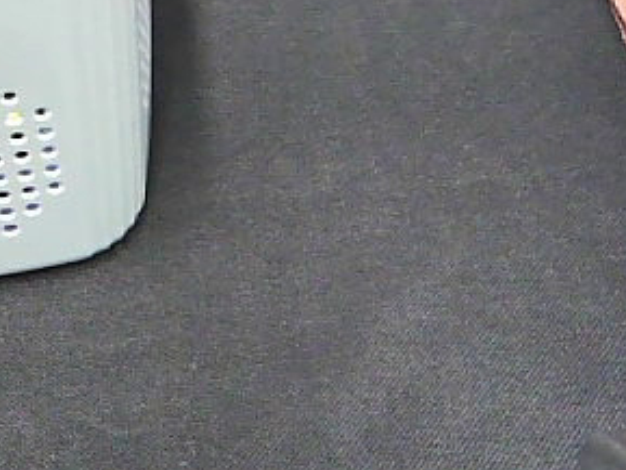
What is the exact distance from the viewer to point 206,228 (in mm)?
452

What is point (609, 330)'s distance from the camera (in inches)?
16.95

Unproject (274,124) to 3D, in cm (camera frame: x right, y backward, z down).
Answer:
(-1.8, -49.4, -5.1)

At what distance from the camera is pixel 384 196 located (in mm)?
470

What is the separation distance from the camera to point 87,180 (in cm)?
39.5

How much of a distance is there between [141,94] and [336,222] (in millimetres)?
101

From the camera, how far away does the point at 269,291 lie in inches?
16.97

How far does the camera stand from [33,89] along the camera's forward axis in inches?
13.66

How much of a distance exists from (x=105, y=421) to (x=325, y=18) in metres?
0.251

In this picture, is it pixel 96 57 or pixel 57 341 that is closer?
pixel 96 57

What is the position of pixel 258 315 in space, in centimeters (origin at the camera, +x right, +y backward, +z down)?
(-2.2, -42.4, 3.2)

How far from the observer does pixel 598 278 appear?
44.7cm

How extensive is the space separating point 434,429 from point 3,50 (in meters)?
0.203

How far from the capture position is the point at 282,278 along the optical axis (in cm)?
43.6

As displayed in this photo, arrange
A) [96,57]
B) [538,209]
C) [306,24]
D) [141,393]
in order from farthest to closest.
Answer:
1. [306,24]
2. [538,209]
3. [141,393]
4. [96,57]

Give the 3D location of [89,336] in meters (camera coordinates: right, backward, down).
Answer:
(-0.087, -0.413, 0.040)

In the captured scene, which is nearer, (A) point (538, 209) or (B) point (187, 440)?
(B) point (187, 440)

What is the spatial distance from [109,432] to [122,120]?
4.51 inches

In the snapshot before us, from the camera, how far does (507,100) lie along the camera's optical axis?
51.3cm

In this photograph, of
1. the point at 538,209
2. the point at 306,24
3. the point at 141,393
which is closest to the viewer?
the point at 141,393

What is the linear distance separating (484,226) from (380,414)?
0.105m

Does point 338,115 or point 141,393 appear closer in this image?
point 141,393

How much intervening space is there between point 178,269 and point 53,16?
5.54 inches
